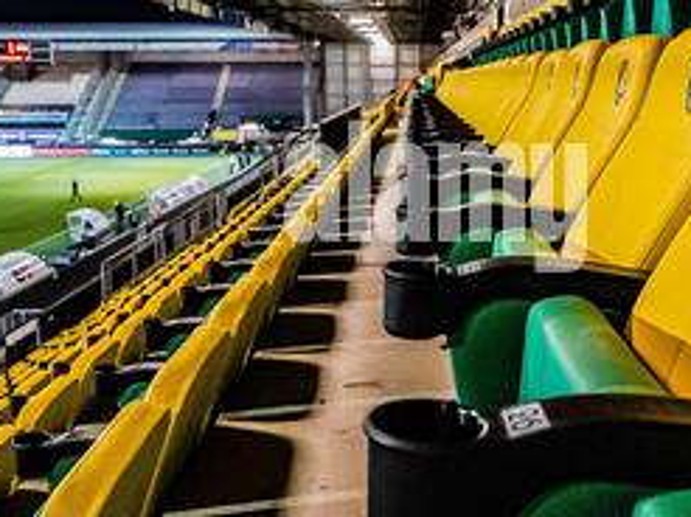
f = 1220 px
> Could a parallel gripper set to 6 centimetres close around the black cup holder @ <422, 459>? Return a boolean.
False
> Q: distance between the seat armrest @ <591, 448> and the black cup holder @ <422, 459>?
14 centimetres
